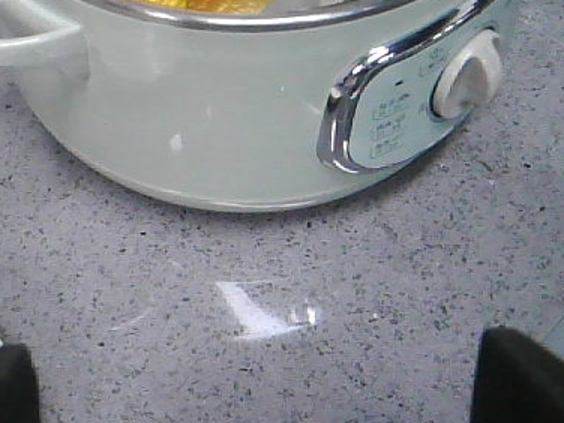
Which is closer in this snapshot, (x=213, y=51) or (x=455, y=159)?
(x=213, y=51)

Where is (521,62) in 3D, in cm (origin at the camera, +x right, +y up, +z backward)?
(13.6, 8.5, -42.8)

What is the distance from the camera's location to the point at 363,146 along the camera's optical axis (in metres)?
0.30

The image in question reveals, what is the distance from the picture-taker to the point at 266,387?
322mm

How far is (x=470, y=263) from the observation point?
0.36 m

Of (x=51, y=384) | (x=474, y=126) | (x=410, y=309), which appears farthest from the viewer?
(x=474, y=126)

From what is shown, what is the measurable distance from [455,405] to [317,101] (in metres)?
0.14

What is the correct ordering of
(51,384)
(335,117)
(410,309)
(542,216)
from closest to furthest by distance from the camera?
(335,117), (51,384), (410,309), (542,216)

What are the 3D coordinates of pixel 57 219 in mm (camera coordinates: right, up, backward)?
(-110, -4, -363)

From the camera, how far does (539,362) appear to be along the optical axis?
0.350 feet

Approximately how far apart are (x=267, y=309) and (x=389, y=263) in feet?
0.21

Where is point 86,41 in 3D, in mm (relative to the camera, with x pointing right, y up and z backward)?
(-71, 61, -265)

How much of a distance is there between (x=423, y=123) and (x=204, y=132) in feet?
0.30

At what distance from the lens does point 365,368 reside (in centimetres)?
32.8

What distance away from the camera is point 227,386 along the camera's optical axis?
322 millimetres

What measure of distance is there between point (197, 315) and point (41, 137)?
13.4 centimetres

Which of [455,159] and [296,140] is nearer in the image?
[296,140]

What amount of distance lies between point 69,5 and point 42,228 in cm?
13.7

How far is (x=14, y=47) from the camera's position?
0.26 meters

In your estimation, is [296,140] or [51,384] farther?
[51,384]

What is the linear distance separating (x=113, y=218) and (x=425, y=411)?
0.17 meters

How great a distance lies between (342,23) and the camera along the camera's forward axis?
0.25m

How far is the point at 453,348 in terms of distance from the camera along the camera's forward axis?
1.097 feet
